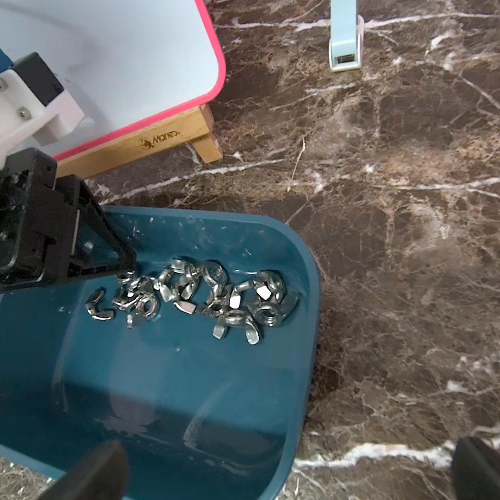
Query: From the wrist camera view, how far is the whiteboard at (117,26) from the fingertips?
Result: 29.3 centimetres.
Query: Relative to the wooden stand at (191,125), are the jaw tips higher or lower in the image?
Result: Lower.
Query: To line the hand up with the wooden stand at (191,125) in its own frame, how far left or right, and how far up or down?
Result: Left by 7.7 centimetres; up by 6.3 centimetres.
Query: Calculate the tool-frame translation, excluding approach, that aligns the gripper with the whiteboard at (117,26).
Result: Left by 12.5 centimetres; up by 12.7 centimetres.
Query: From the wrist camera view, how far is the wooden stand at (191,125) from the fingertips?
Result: 25.3 centimetres.
